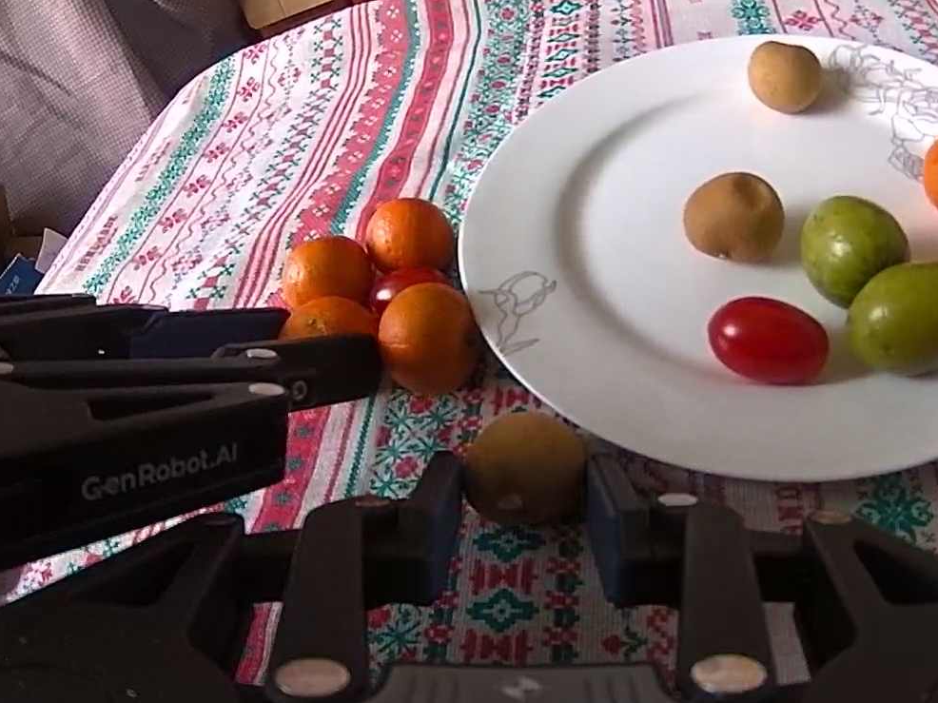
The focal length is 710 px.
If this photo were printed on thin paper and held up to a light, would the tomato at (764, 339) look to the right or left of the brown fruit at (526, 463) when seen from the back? left
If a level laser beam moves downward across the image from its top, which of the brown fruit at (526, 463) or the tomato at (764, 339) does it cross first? the tomato
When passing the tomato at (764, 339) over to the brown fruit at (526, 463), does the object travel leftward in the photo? yes
